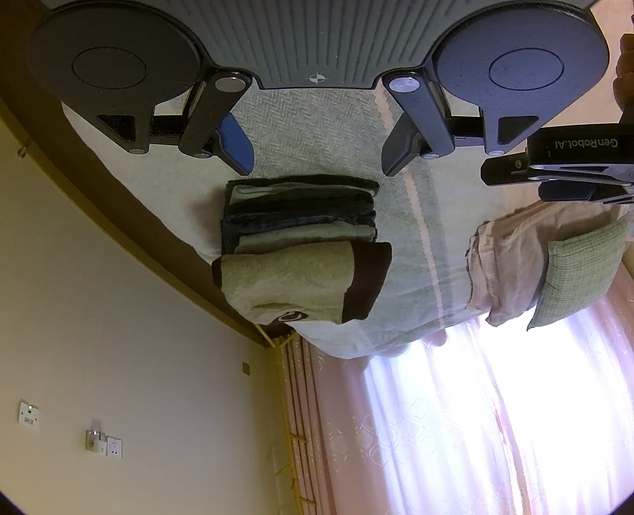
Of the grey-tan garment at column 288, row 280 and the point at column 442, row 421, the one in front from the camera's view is the grey-tan garment at column 288, row 280.
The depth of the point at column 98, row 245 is 47.9 inches.
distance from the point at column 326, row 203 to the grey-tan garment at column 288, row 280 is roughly 6.6 inches
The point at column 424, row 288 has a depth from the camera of 42.1 inches.
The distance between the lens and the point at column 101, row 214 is 50.7 inches.
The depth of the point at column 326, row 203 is 22.3 inches.
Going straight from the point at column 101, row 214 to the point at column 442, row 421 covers 91.8 inches.
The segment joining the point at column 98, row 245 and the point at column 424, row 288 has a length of 63.1 inches.
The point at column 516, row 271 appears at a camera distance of 33.8 inches.
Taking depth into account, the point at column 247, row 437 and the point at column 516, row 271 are 74.6 inches apart.
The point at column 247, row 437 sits 63.9 inches from the camera.
